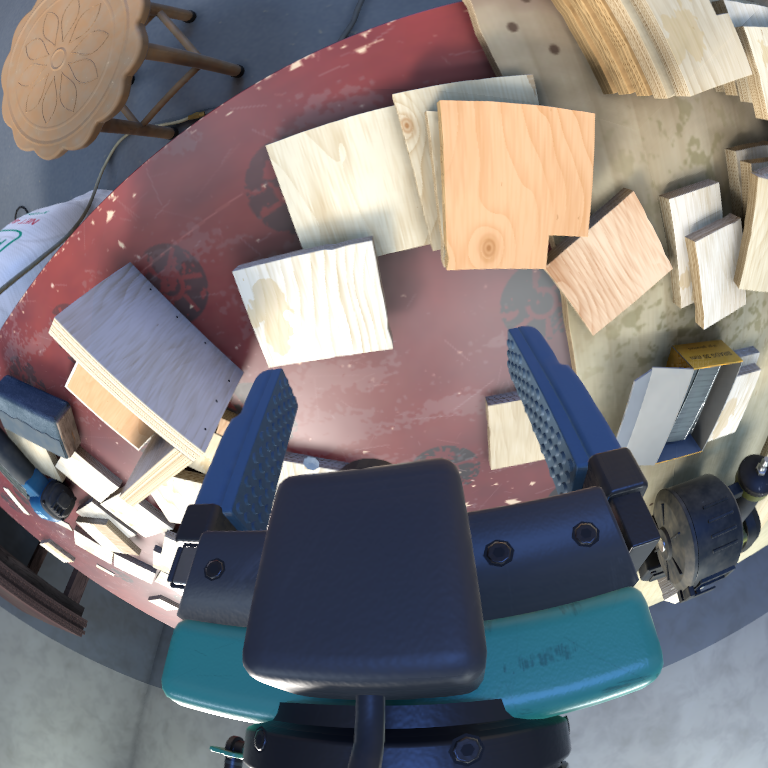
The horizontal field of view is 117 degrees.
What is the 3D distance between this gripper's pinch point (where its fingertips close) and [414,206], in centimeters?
12.1

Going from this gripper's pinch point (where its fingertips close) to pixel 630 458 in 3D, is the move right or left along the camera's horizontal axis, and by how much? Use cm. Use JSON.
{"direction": "right", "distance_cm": 4.7}

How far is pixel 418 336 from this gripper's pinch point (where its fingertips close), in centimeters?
14.2

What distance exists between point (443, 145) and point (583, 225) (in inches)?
3.33

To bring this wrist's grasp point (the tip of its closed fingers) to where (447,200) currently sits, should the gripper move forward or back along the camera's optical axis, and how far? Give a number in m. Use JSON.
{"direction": "forward", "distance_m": 0.037}

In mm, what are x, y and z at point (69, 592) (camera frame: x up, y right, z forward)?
(-938, -1415, 1078)

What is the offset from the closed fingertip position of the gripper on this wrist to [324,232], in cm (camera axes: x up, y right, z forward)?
(8.5, -4.0, 8.1)

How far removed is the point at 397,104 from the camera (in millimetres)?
155

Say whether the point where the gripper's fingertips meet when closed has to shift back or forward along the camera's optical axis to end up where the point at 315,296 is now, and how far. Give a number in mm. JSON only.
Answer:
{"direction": "forward", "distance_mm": 94}

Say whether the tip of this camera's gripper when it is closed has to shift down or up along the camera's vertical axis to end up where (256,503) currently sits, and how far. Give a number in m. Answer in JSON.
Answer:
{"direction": "down", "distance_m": 0.037}

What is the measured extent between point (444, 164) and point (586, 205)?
7.8 cm

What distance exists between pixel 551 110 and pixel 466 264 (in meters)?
0.093

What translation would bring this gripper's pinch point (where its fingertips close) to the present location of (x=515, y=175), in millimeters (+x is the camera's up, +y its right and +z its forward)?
(96, 59, 27)

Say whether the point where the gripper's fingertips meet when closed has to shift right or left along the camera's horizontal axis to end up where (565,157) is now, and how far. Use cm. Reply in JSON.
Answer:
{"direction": "right", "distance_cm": 8.5}

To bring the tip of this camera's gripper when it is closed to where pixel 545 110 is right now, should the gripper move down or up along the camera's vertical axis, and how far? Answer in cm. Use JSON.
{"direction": "up", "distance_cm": 12.4}

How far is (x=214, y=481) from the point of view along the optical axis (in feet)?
0.285

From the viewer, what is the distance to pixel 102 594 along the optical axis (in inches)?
75.72

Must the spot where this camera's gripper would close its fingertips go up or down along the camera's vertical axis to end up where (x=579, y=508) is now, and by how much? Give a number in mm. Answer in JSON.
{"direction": "down", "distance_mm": 26}

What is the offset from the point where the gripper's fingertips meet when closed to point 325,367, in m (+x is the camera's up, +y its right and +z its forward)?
(0.007, -0.049, 0.155)

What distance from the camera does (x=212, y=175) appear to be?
0.638ft
